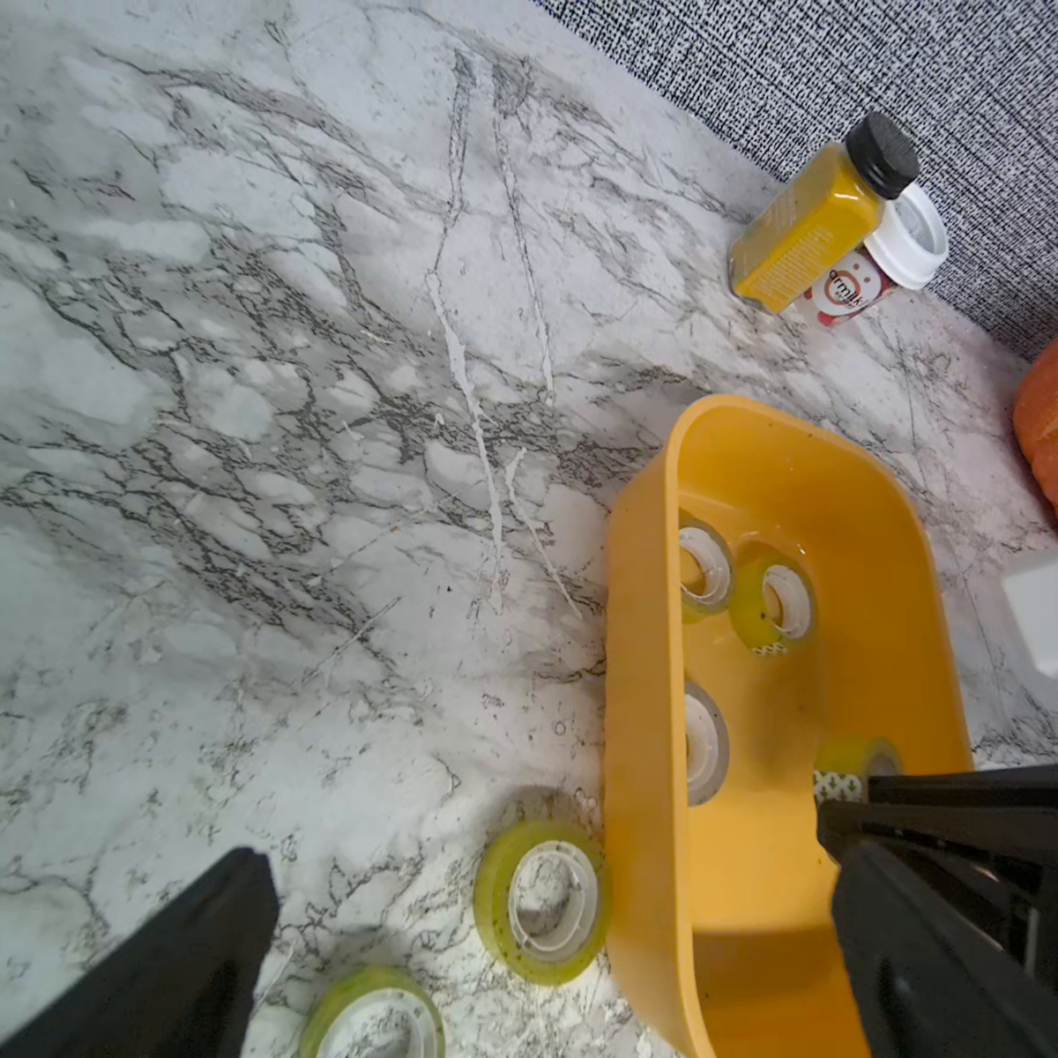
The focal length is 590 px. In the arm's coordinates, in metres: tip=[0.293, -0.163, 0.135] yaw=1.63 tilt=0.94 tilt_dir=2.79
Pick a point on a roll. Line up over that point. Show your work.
Roll: pixel (489, 905)
Spot straight below the gripper: (366, 826)
Error right in the image ≈ 0.038 m
Error up in the image ≈ -0.022 m
Image right, in the arm's axes = (cos(yaw), sin(yaw)) = (cos(1.63), sin(1.63)) = (-0.059, 0.998)
Image up, in the arm's axes = (-sin(yaw), cos(yaw)) = (-0.998, -0.059)
Move = error right * image right + error up * image up = 0.038 * (-0.059, 0.998) + (-0.022) * (-0.998, -0.059) = (0.020, 0.039) m
New position = tip + move = (0.293, -0.163) + (0.020, 0.039) = (0.313, -0.124) m
Length of the move = sqrt(0.020^2 + 0.039^2) = 0.044 m
Already lined up (within 0.02 m)? 0.044 >= 0.02, so no
